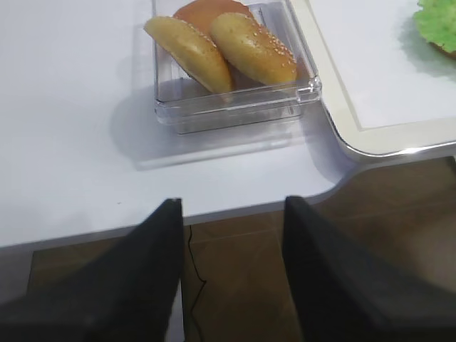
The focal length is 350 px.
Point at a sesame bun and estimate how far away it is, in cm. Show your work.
Pixel: (249, 46)
Opposite edges: (217, 17), (289, 83)
Apparent span = √((289 − 217)² + (83 − 17)²) = 98 px
True span ≈ 8.2 cm
Distance from the camera = focal length × true span ÷ apparent span = 350 × 8.2 ÷ 98 = 29.3 cm
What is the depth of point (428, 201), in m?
1.17
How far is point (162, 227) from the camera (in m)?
0.09
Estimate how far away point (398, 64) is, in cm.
37.3
